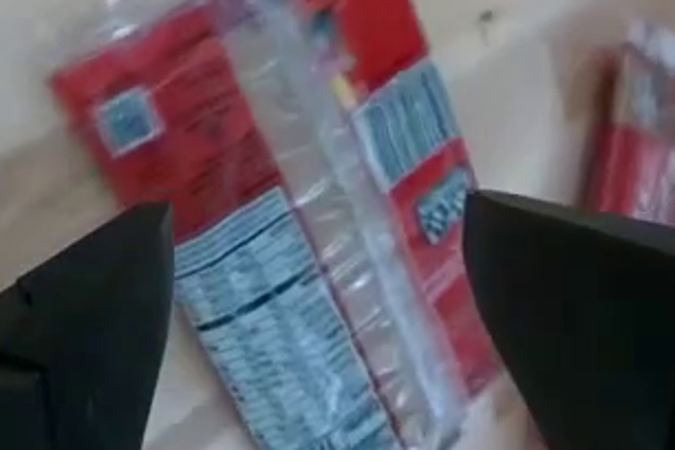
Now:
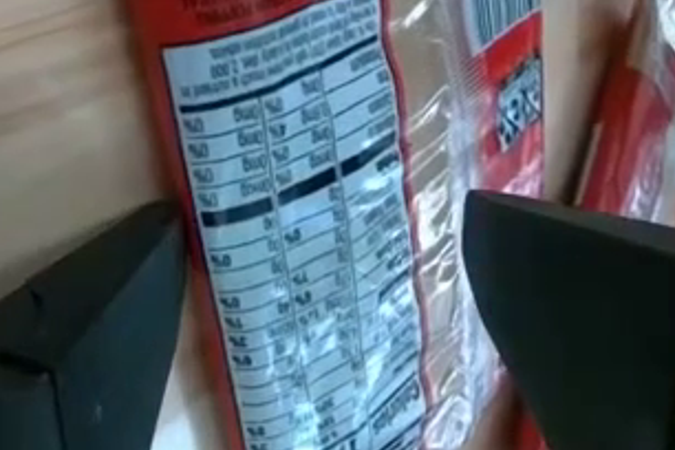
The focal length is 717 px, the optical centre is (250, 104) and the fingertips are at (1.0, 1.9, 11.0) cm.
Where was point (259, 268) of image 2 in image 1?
[235, 349]
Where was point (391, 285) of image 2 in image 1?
[331, 348]
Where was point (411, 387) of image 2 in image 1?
[371, 404]
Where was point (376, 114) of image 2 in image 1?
[294, 256]
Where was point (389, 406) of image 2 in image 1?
[354, 417]
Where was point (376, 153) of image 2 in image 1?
[298, 277]
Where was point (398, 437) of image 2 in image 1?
[372, 435]
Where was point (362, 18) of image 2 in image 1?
[273, 207]
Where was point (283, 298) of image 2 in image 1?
[253, 364]
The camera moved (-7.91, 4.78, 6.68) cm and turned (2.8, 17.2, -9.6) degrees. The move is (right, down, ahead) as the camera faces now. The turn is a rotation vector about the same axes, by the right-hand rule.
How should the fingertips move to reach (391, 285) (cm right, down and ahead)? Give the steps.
In image 1: (331, 348)
Lens distortion: small
Corrected for the turn = (331, 348) rotated by (-2.8, -17.2, 9.6) degrees = (67, 385)
Parallax in x = 67 − 391 = -324 px
Pixels from centre = 67 − 250 = -183 px
Depth = (focal length × move right − pixels from centre × move ahead) / parallax = (717 × (-7.91) − (-183) × 6.68) / (-324) = (-5671.47 − (-1222.44)) / (-324) = -4449.03 / (-324) = 13.7 cm
Right of the camera = (x − centre x) × depth / focal length = (391 − 250) × 13.7 / 717 = 2.7 cm
Down from the camera = (y − centre y) × depth / focal length = (285 − 104) × 13.7 / 717 = 3.5 cm
Offset = (right, down, depth) − fingertips = (2.7, 3.5, 13.7) − (1.0, 1.9, 11.0) = (1.7, 1.6, 2.7) cm
Between the fingers? no
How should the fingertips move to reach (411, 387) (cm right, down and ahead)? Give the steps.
In image 1: (371, 404)
Lens distortion: small
Corrected for the turn = (371, 404) rotated by (-2.8, -17.2, 9.6) degrees = (99, 446)
Parallax in x = 99 − 411 = -312 px
Pixels from centre = 99 − 250 = -151 px
Depth = (focal length × move right − pixels from centre × move ahead) / parallax = (717 × (-7.91) − (-151) × 6.68) / (-312) = (-5671.47 − (-1008.68)) / (-312) = -4662.79 / (-312) = 14.9 cm
Right of the camera = (x − centre x) × depth / focal length = (411 − 250) × 14.9 / 717 = 3.3 cm
Down from the camera = (y − centre y) × depth / focal length = (387 − 104) × 14.9 / 717 = 5.9 cm
Offset = (right, down, depth) − fingertips = (3.3, 5.9, 14.9) − (1.0, 1.9, 11.0) = (2.3, 4.0, 3.9) cm
Between the fingers? no
